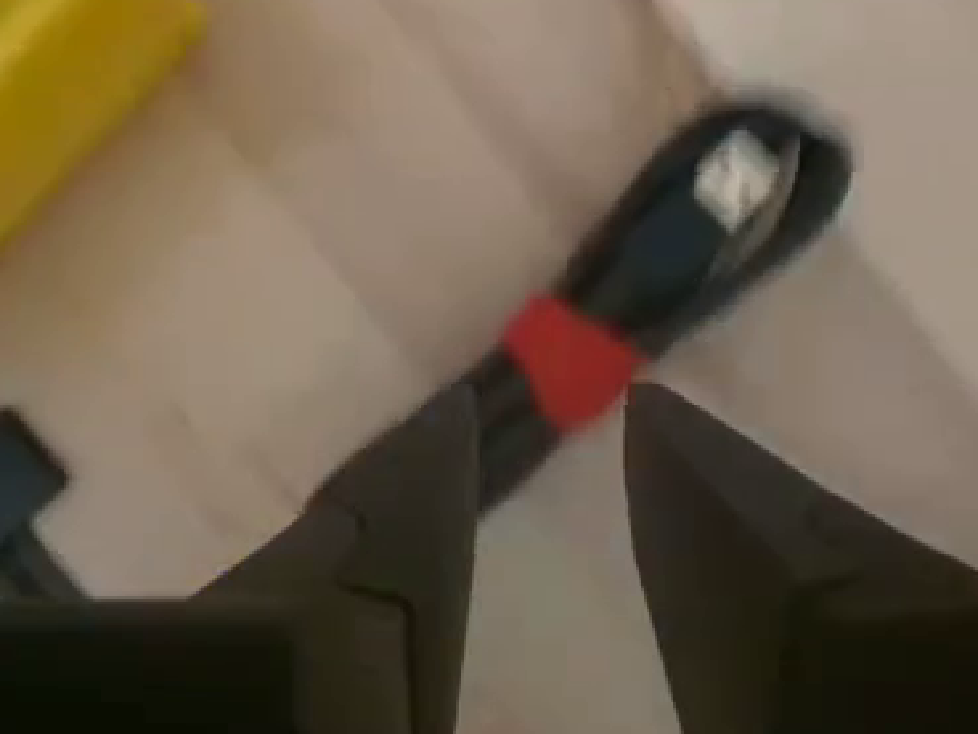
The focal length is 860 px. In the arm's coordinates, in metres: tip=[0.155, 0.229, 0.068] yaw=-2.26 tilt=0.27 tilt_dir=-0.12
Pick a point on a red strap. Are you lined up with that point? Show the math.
Red strap: pixel (573, 359)
Where the gripper would land: (574, 328)
Gap right in the image ≈ 0.000 m
Gap up in the image ≈ -0.006 m
Image right, in the arm's axes = (cos(yaw), sin(yaw)) = (cos(-2.26), sin(-2.26)) = (-0.636, -0.772)
Image up, in the arm's axes = (-sin(yaw), cos(yaw)) = (0.772, -0.636)
Move = gap right × image right + gap up × image up = 0.000 × (-0.636, -0.772) + (-0.006) × (0.772, -0.636) = (-0.005, 0.004) m
New position = tip + move = (0.155, 0.229) + (-0.005, 0.004) = (0.150, 0.233) m
Length of the move = √((-0.005)² + 0.004²) = 0.006 m
Lined up (within 0.02 m)? 0.006 < 0.02, so yes
